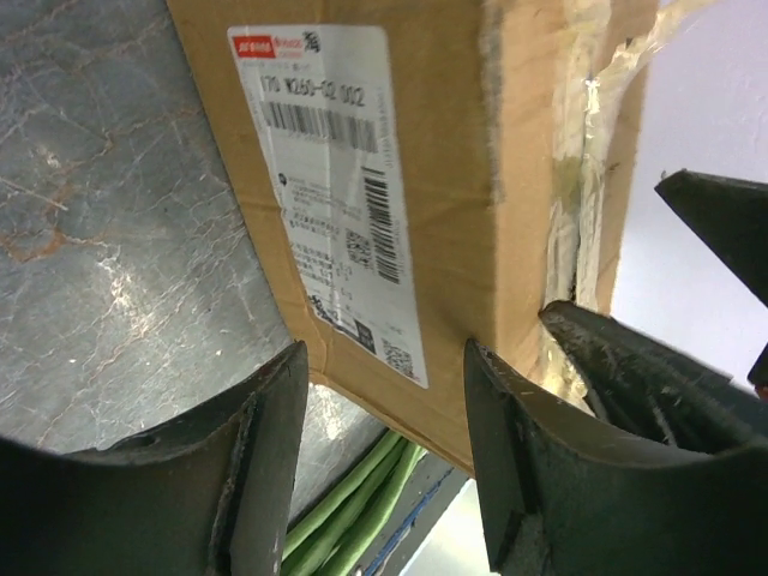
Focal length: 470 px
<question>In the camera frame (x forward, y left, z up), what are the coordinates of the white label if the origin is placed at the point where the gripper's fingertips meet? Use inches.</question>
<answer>(-0.6, 0.8, 3.1)</answer>
